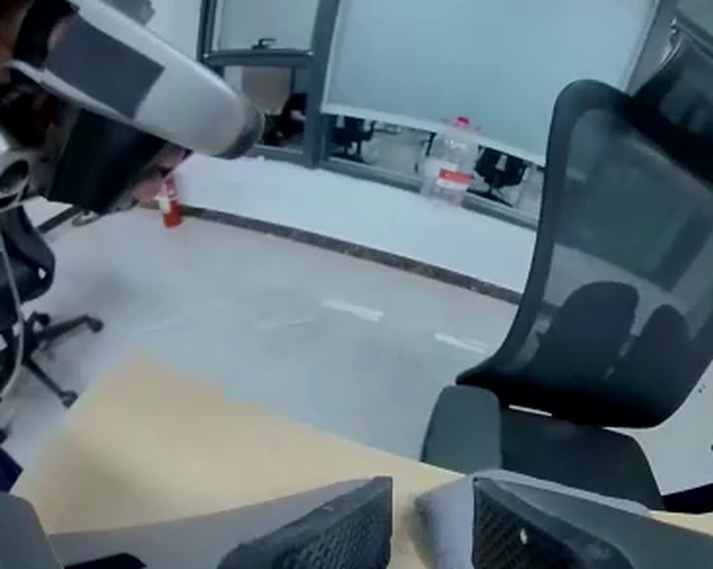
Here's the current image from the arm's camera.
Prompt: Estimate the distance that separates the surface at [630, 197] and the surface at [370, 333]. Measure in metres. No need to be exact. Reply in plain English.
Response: Somewhere around 1.2 m.

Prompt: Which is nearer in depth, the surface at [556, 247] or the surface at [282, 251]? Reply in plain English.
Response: Going with the surface at [556, 247].

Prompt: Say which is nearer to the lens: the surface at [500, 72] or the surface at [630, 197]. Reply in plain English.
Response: The surface at [630, 197], I think.

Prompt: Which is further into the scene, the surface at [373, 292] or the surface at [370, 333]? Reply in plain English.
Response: The farther one is the surface at [373, 292].

